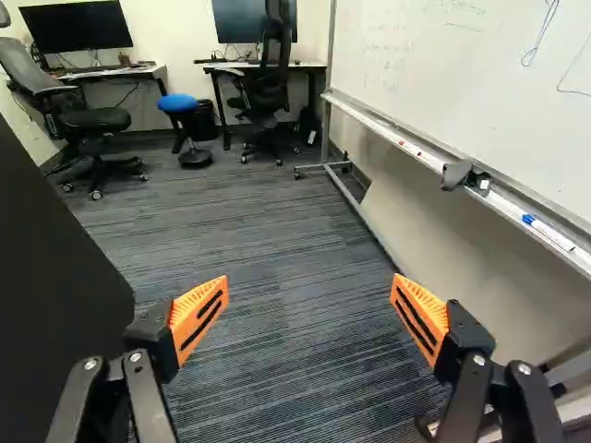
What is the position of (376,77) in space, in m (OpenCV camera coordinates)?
(0.358, -0.760, 1.057)

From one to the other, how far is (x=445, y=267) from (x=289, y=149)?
212.6 cm

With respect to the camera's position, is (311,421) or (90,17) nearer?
(311,421)

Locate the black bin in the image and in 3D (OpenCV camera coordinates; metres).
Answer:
(206, 121), at (-1.164, -1.338, 2.620)

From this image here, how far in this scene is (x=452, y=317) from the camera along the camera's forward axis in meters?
0.126

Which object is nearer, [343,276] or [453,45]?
[453,45]

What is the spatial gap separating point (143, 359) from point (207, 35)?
322.5 cm

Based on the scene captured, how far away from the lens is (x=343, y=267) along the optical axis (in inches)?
49.23

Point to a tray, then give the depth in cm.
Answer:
(427, 157), 79.4 cm

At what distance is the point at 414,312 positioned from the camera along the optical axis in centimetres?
14.5

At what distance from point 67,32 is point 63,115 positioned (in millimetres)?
1121

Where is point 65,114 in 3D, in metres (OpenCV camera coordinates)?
(-1.715, -0.848, 1.515)

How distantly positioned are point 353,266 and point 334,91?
1.216 m

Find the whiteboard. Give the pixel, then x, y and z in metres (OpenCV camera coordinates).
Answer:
(442, 107), at (0.478, -0.427, 0.736)

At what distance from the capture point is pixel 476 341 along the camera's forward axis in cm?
11.1

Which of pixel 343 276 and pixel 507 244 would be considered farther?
pixel 343 276

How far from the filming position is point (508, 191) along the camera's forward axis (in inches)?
23.33

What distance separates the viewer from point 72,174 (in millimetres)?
2013

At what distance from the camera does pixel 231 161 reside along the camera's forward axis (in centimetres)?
228.2

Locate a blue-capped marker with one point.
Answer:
(553,233)

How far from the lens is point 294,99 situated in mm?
2813
